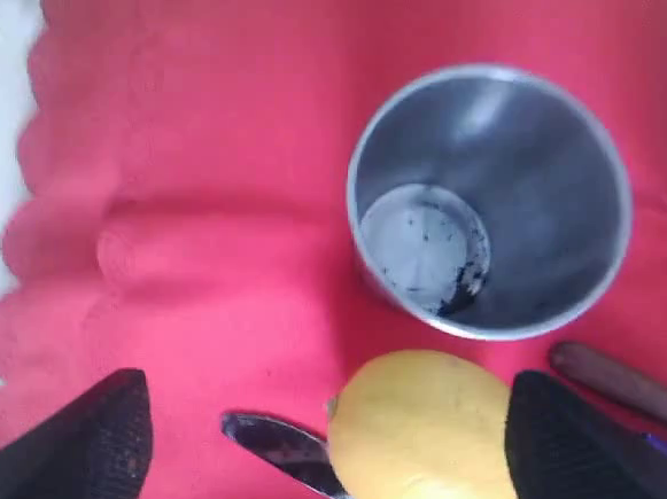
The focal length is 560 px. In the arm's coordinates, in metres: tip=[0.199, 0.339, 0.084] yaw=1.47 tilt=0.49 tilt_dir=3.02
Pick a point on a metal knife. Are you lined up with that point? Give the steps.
Metal knife: pixel (278, 442)
Going straight down, the gripper lands at: (322, 375)
Offset right in the picture ≈ -0.016 m
Offset up in the picture ≈ -0.024 m
Picture right, in the arm's axes = (cos(yaw), sin(yaw)) = (cos(1.47), sin(1.47)) = (0.101, 0.995)
Picture up, in the arm's axes = (-sin(yaw), cos(yaw)) = (-0.995, 0.101)
Move = offset right * picture right + offset up * picture up = -0.016 * (0.101, 0.995) + (-0.024) * (-0.995, 0.101) = (0.022, -0.018) m
Target = tip + move = (0.199, 0.339) + (0.022, -0.018) = (0.221, 0.321) m
Length of the move = sqrt(0.022^2 + (-0.018)^2) = 0.028 m
Lined up (within 0.02 m)? 0.028 >= 0.02, so no
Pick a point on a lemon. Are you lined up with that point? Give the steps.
Lemon: pixel (421, 442)
Going straight down, the gripper lands at: (322, 375)
Offset right in the picture ≈ 0.028 m
Offset up in the picture ≈ -0.014 m
Picture right, in the arm's axes = (cos(yaw), sin(yaw)) = (cos(1.47), sin(1.47)) = (0.101, 0.995)
Picture up, in the arm's axes = (-sin(yaw), cos(yaw)) = (-0.995, 0.101)
Move = offset right * picture right + offset up * picture up = 0.028 * (0.101, 0.995) + (-0.014) * (-0.995, 0.101) = (0.017, 0.026) m
Target = tip + move = (0.199, 0.339) + (0.017, 0.026) = (0.216, 0.365) m
Length of the move = sqrt(0.017^2 + 0.026^2) = 0.031 m
Lined up (within 0.02 m)? 0.031 >= 0.02, so no
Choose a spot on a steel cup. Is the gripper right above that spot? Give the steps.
Steel cup: pixel (490, 195)
Going straight down, the gripper lands at: (322, 375)
Offset right in the picture ≈ 0.063 m
Offset up in the picture ≈ 0.070 m
Picture right, in the arm's axes = (cos(yaw), sin(yaw)) = (cos(1.47), sin(1.47)) = (0.101, 0.995)
Picture up, in the arm's axes = (-sin(yaw), cos(yaw)) = (-0.995, 0.101)
Move = offset right * picture right + offset up * picture up = 0.063 * (0.101, 0.995) + 0.070 * (-0.995, 0.101) = (-0.063, 0.070) m
Target = tip + move = (0.199, 0.339) + (-0.063, 0.070) = (0.136, 0.409) m
Length of the move = sqrt((-0.063)^2 + 0.070^2) = 0.094 m
Lined up (within 0.02 m)? 0.094 >= 0.02, so no
